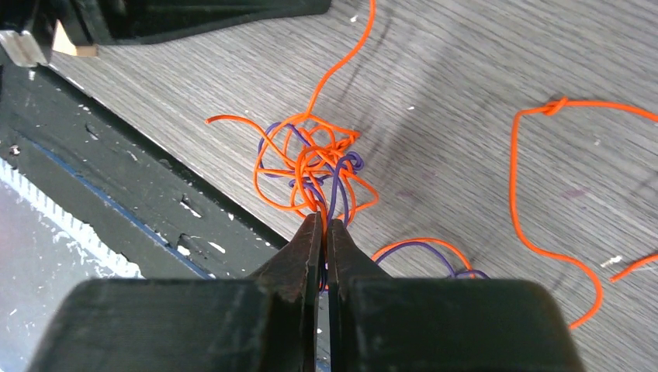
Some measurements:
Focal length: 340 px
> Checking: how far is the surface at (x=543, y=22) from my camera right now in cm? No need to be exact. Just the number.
13
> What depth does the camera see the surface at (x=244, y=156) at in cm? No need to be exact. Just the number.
20
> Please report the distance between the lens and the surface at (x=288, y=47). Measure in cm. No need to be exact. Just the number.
17
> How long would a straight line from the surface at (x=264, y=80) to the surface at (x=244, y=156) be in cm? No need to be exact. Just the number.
5
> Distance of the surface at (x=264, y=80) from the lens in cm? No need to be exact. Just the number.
18
